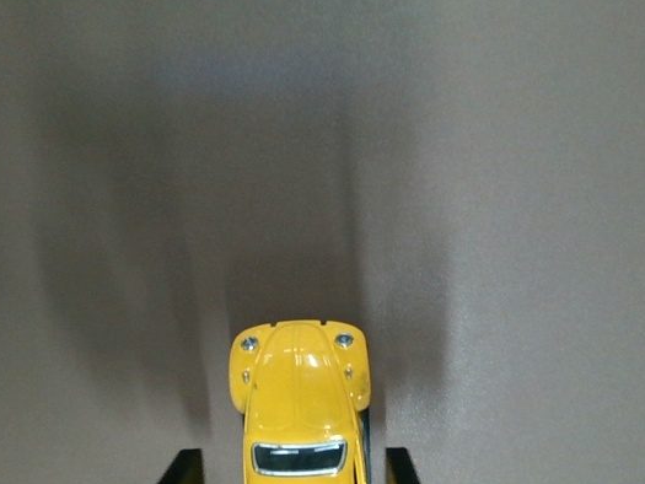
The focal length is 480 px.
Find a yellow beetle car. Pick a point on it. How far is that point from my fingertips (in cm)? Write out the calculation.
Where the fingertips would meet: pixel (294, 466), depth ≈ 16.4 cm
Yellow beetle car: pixel (300, 371), depth ≈ 14.6 cm
Forward = object depth − fingertip depth = 14.6 − 16.4 = -1.8 cm
Right of the fingertips ≈ 0.3 cm
Down from the fingertips ≈ -3.6 cm
Straight-line distance = √(forward² + right² + down²) = √((-1.8)² + 0.3² + (-3.6)²) = 4.0 cm
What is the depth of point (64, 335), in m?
0.177
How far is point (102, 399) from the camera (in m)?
0.181
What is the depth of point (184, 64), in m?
0.159
